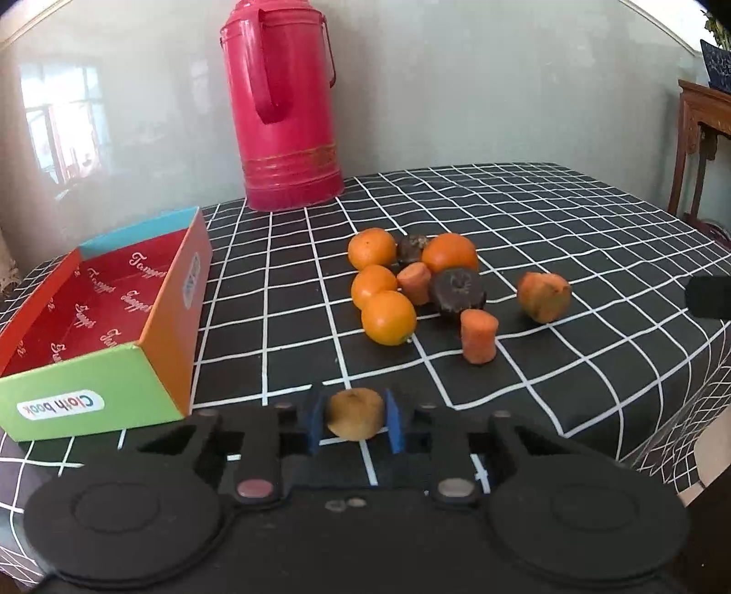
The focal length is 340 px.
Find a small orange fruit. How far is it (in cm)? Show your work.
Position in the image: (389, 314)
Opposite edges: (369, 299), (408, 338)
Span in pixels = sqrt((408 - 369)^2 + (338 - 299)^2) = 55 px
Real span: about 3.1 cm
Depth = focal length * real span / span in pixels = 340 * 3.1 / 55 = 19.2 cm
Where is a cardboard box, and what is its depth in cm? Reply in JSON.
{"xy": [97, 353], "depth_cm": 12.5}
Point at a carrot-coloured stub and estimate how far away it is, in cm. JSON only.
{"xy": [478, 332], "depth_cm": 17.4}
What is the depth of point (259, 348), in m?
0.210
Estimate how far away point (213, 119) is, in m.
0.462
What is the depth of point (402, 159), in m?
0.572
